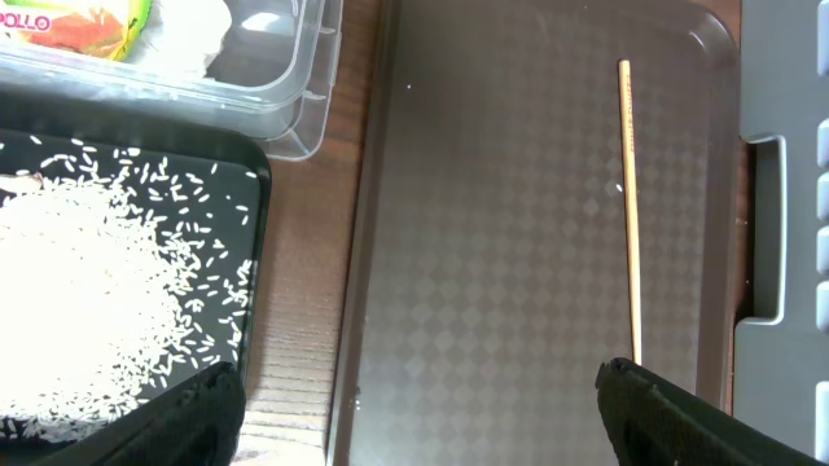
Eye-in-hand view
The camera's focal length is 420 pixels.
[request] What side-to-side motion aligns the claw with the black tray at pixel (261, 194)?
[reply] Left: 9.7 cm.
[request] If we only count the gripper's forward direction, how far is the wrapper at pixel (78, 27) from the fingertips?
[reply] 17.2 cm.
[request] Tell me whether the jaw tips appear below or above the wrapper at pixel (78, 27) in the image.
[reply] Below.
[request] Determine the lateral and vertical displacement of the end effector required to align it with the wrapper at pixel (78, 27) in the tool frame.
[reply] Left: 17.7 cm and up: 7.3 cm.
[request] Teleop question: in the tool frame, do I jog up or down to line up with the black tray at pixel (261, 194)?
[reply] Down.
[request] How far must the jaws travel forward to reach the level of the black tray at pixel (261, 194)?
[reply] 17.4 cm.
